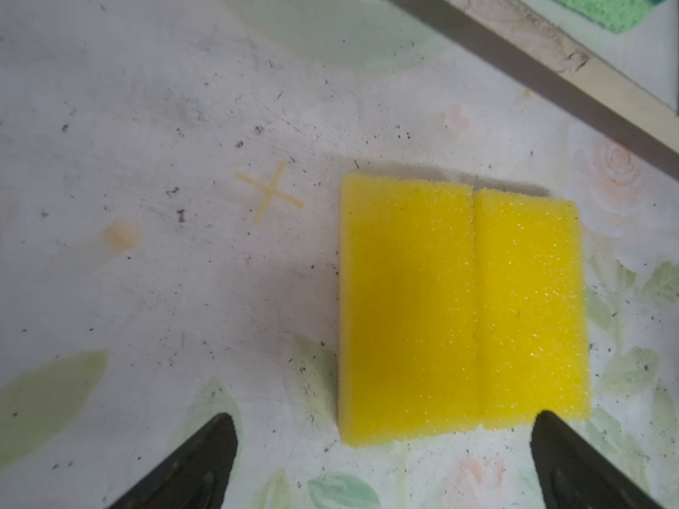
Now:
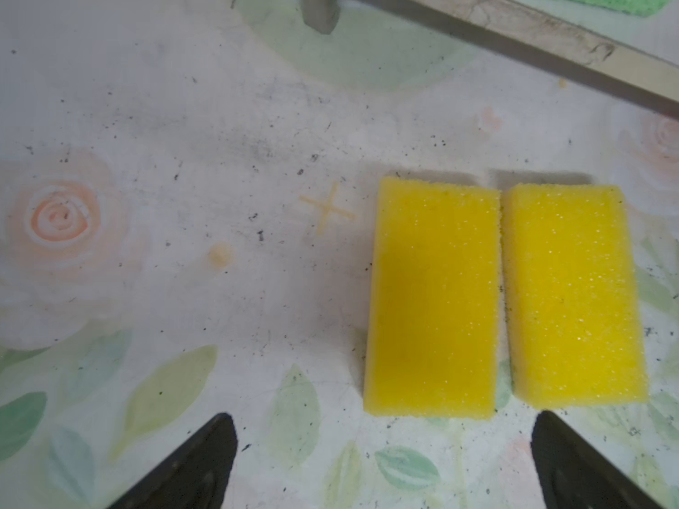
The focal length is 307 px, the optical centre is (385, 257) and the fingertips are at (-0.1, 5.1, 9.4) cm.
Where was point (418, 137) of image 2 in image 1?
[382, 125]
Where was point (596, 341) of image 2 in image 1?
[547, 357]
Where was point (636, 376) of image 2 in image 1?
[580, 393]
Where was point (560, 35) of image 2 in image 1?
[539, 35]
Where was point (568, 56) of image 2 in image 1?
[543, 59]
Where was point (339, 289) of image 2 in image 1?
[278, 288]
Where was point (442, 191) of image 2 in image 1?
[412, 188]
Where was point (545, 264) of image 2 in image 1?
[504, 275]
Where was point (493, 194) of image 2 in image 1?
[465, 191]
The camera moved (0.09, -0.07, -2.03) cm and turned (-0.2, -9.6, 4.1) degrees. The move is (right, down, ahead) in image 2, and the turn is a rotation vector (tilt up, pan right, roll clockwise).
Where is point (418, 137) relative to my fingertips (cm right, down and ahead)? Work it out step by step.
Match in image 1: (382, 125)
Lens distortion: small
Corrected for the turn = (382, 125) rotated by (0.2, 9.6, -4.1) degrees = (424, 121)
Parallax in y = 121 - 137 = -16 px
Pixels from centre = 121 - 257 = -136 px
Depth = (focal length * move down - pixels from centre * move ahead) / parallax = (307 * (-0.07) - (-136) * (-2.03)) / (-16) = (-21.49 - 276.08) / (-16) = -297.57 / (-16) = 18.6 cm
Right of the camera ~ 2.0 cm
Down from the camera ~ -6.8 cm
Offset = (right, down, depth) - fingertips = (2.0, -6.8, 18.6) - (-0.1, 5.1, 9.4) = (2.1, -11.9, 9.2) cm
Between the fingers? no
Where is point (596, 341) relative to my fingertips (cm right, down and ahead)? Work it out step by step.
Match in image 1: (547, 357)
Lens distortion: small
Corrected for the turn = (547, 357) rotated by (0.2, 9.6, -4.1) degrees = (628, 352)
Parallax in x = 628 - 596 = 32 px
Pixels from centre = 628 - 385 = 243 px
Depth = (focal length * move right - pixels from centre * move ahead) / parallax = (307 * 0.09 - 243 * (-2.03)) / 32 = (27.63 - (-493.29)) / 32 = 520.92 / 32 = 16.3 cm
Right of the camera ~ 11.3 cm
Down from the camera ~ 4.2 cm
Offset = (right, down, depth) - fingertips = (11.3, 4.2, 16.3) - (-0.1, 5.1, 9.4) = (11.4, -0.9, 6.9) cm
Between the fingers? no
